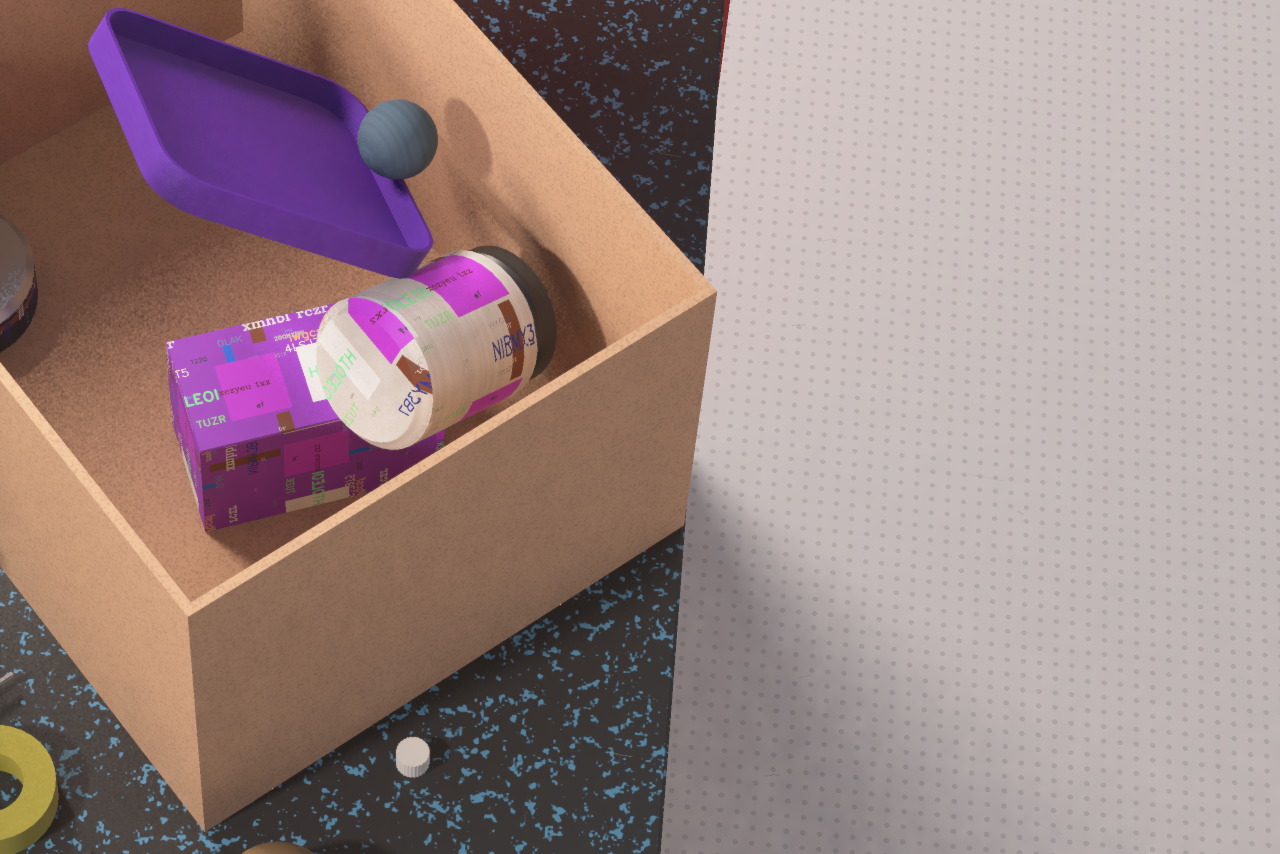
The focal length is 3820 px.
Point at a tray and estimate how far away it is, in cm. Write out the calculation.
Position in the image: (254, 144)
Edge pixels: (107, 93), (414, 200)
Span in the image = √((414 - 107)² + (200 - 93)²) = 325 px
Physical span ≈ 16.6 cm
Distance from the camera = focal length · physical span / span in the image = 3820 · 16.6 / 325 = 195.1 cm
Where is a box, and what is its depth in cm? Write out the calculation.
Position in the image: (269, 424)
Edge pixels: (280, 316), (326, 502)
Span in the image = √((326 - 280)² + (502 - 316)²) = 192 px
Physical span ≈ 10.2 cm
Distance from the camera = focal length · physical span / span in the image = 3820 · 10.2 / 192 = 202.9 cm
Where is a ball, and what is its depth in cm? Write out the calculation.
Position in the image: (397, 139)
Edge pixels: (398, 99), (398, 179)
Span in the image = 179 - 99 = 80 px
Physical span ≈ 3.9 cm
Distance from the camera = focal length · physical span / span in the image = 3820 · 3.9 / 80 = 186.2 cm
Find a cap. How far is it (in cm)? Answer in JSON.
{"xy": [412, 757], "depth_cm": 189.4}
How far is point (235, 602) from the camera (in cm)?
171.3
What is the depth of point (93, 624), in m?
1.847
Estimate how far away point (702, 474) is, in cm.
288.6
